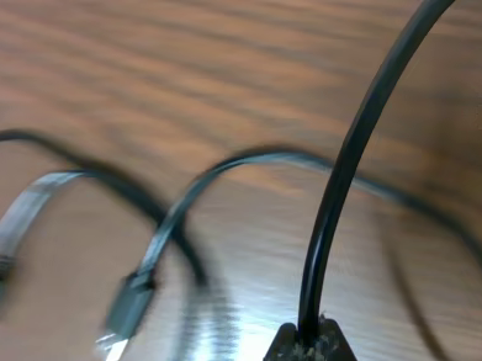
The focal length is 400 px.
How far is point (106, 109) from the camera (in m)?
0.19
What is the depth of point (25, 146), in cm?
19.6
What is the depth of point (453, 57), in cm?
16.1
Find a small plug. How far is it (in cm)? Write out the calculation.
Position in the image: (137, 291)
Opposite edges: (110, 310), (139, 324)
Size in the image = sqrt((139 - 110)^2 + (324 - 310)^2) = 32 px
Real size: about 1.6 cm
Distance = focal length * real size / size in the image = 400 * 1.6 / 32 = 20.0 cm
